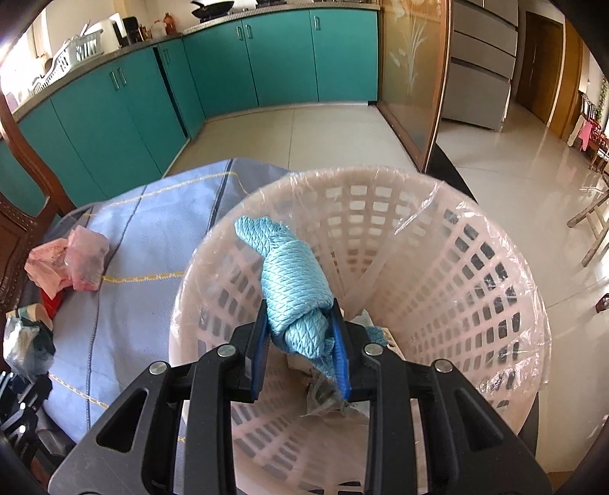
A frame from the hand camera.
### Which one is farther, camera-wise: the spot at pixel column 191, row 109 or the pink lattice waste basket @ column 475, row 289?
the spot at pixel column 191, row 109

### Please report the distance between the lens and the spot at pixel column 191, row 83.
approx. 118.2 centimeters

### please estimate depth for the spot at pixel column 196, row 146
approx. 129.4 centimeters

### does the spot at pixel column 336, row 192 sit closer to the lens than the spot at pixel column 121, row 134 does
yes

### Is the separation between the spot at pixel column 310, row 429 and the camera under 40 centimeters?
yes

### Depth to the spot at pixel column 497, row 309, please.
approx. 15.3 centimeters

